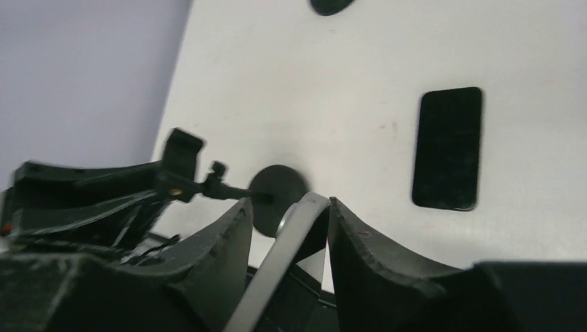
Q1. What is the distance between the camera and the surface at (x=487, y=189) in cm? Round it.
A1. 32

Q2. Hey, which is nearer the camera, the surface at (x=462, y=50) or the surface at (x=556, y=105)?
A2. surface at (x=556, y=105)

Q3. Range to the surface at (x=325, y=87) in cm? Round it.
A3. 49

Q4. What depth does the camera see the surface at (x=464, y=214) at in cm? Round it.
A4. 33

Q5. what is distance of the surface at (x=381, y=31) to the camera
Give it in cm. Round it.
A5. 46

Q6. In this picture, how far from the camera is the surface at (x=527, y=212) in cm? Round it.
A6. 30

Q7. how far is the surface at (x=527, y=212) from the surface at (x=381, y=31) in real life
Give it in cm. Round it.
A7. 32

